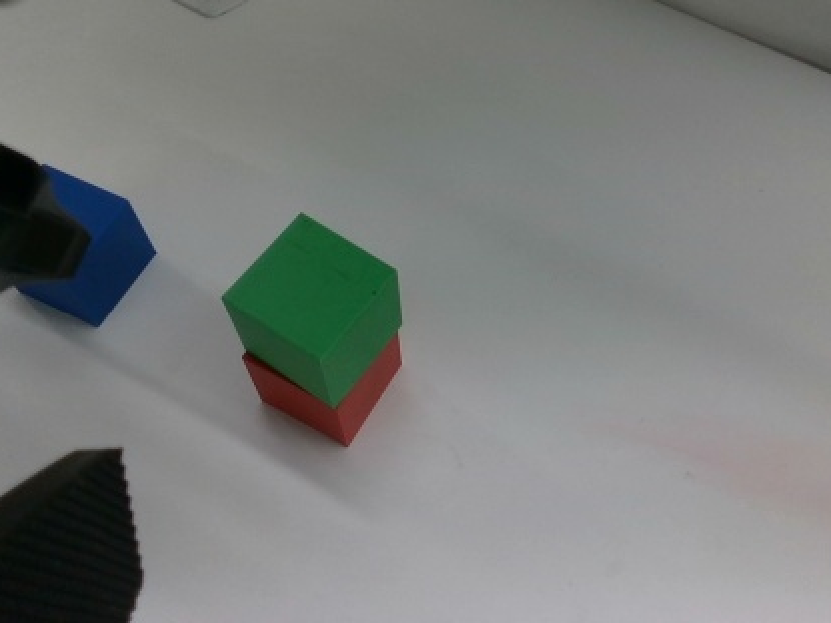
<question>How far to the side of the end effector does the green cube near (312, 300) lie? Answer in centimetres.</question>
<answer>6.9 centimetres left</answer>
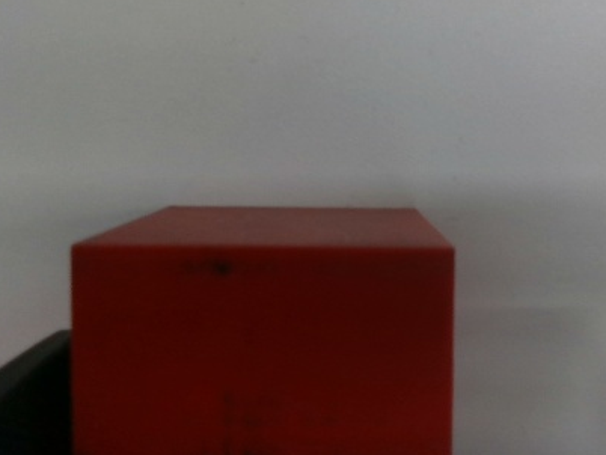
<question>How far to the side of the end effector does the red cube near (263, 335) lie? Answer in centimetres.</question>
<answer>1.8 centimetres left</answer>
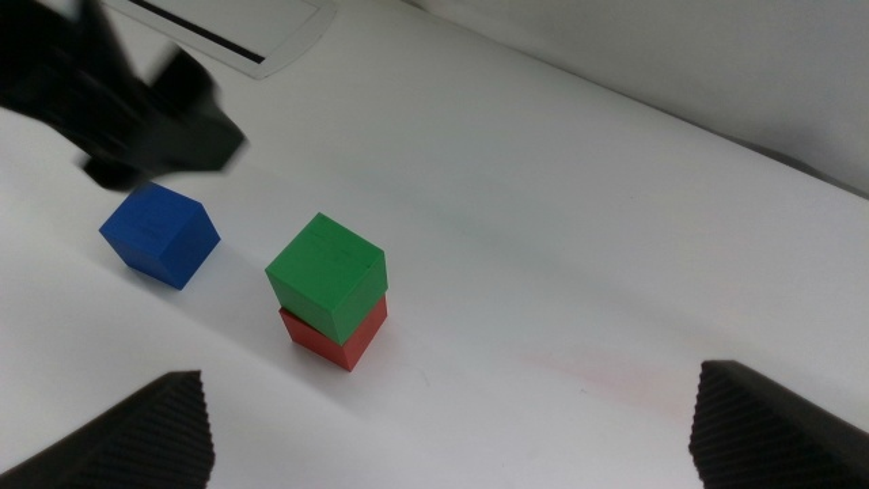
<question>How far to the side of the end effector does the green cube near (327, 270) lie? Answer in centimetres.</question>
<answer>7.1 centimetres left</answer>
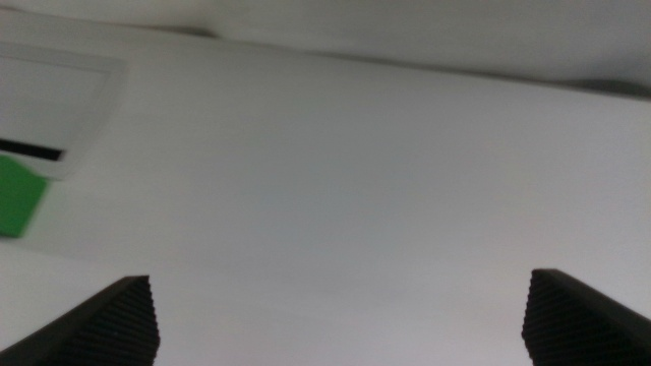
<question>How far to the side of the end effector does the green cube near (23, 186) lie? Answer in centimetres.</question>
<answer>25.6 centimetres left</answer>
